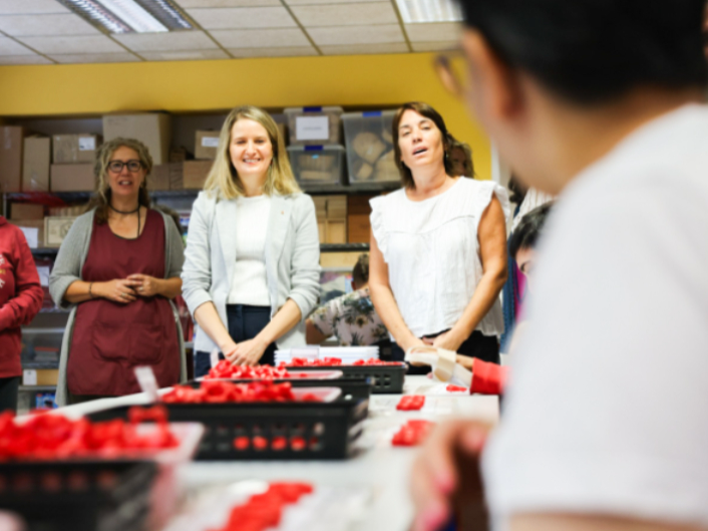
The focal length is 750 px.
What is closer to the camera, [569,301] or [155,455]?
[569,301]

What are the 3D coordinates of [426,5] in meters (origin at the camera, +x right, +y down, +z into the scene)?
(0.46, -1.63, 4.76)

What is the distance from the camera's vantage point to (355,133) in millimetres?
5364

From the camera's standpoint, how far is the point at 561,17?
16.9 inches

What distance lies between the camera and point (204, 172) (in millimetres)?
5387

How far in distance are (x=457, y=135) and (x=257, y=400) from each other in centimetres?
467

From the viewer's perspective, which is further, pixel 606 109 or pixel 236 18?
pixel 236 18

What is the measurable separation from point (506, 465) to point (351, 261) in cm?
475

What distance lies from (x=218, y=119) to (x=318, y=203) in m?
1.25

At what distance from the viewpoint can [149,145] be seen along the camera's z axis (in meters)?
5.59

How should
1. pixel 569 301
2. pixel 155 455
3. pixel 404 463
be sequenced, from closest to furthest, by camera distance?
pixel 569 301 < pixel 155 455 < pixel 404 463

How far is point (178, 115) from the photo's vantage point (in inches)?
234

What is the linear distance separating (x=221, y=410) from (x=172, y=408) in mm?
82

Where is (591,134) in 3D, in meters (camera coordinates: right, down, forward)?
(0.15, -0.08, 0.47)

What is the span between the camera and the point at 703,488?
0.37 meters

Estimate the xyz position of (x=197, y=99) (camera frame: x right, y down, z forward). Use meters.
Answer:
(-1.20, -1.27, 5.78)

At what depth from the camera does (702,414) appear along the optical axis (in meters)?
0.37

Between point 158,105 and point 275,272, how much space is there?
12.3ft

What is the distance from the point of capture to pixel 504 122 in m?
0.51

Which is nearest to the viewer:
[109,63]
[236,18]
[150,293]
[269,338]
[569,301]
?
[569,301]

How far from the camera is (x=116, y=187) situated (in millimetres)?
3064

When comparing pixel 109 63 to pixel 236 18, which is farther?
pixel 109 63

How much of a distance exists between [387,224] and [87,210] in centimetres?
135
